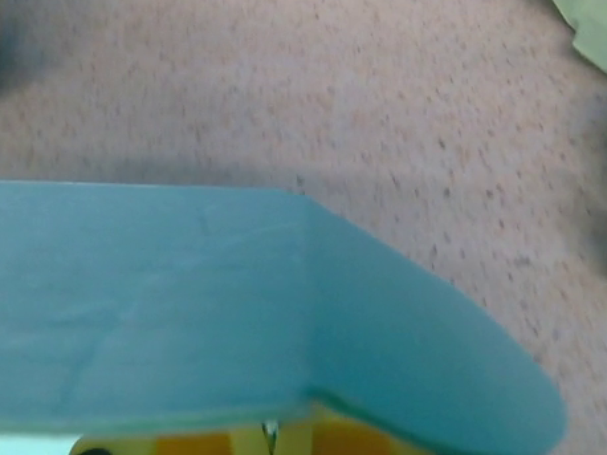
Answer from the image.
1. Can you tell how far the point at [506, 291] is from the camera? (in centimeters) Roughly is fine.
23 cm
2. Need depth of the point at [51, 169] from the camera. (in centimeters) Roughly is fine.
27 cm
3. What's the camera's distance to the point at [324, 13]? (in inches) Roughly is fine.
13 in
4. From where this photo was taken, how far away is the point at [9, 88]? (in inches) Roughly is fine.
12 in
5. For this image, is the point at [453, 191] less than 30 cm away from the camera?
yes
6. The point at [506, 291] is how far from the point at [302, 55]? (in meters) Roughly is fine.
0.18 m
